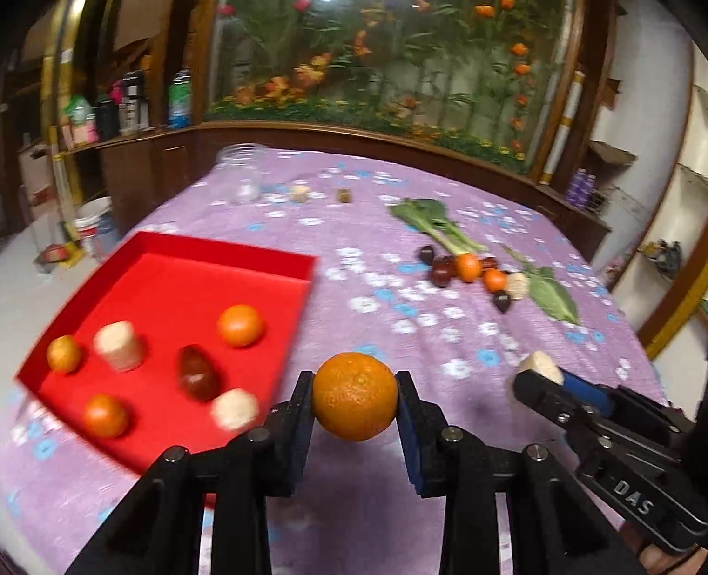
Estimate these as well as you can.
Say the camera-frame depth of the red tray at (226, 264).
Approx. 291 millimeters
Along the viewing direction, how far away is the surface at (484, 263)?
Approx. 359 millimeters
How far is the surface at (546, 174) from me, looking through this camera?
Approx. 1347 millimeters
